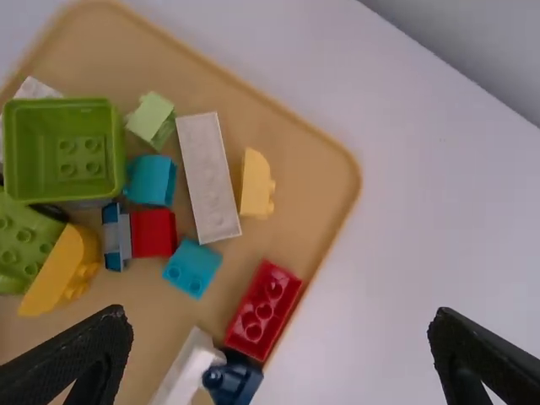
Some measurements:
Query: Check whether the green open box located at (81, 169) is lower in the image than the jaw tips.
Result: No.
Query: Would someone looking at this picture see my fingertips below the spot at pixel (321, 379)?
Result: No.
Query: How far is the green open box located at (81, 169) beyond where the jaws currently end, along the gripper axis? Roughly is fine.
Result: 14 cm.
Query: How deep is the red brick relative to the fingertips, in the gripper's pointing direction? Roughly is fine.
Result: 11 cm.
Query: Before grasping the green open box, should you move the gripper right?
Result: No.
